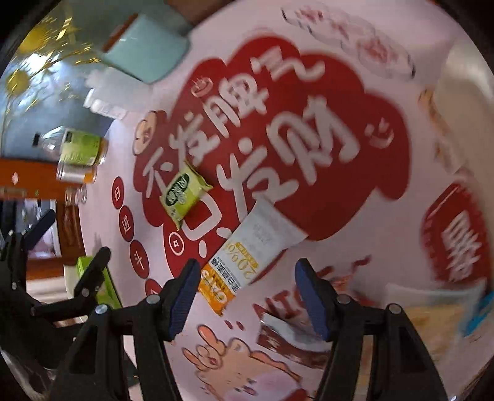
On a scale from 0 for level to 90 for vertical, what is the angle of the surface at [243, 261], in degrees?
4

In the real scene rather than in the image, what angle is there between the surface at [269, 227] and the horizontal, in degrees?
31

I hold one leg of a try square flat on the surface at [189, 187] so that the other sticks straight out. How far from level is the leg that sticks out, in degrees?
84

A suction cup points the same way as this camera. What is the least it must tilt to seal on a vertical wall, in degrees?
65

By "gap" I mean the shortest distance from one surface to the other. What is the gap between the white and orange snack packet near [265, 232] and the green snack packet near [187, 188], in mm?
46

